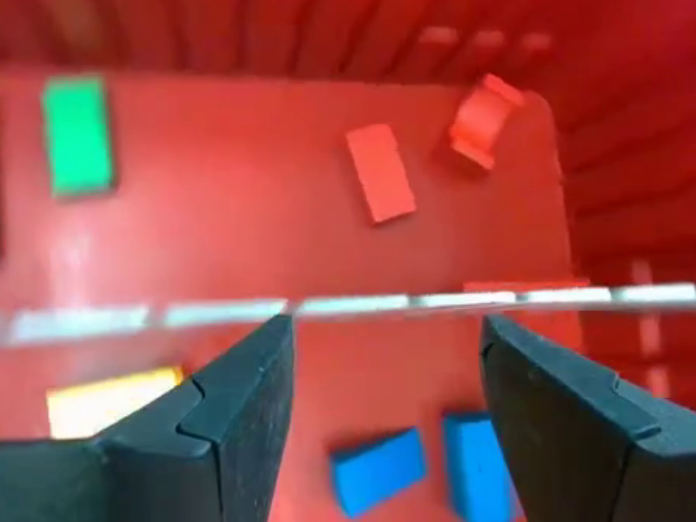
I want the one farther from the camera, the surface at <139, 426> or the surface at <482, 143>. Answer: surface at <482, 143>
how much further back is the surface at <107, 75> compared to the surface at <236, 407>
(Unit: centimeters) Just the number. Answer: 23.0
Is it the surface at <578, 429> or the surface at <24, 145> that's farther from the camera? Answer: surface at <24, 145>
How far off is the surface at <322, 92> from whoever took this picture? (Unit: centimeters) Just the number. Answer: 32.9
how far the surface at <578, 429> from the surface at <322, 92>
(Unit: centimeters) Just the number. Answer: 29.6
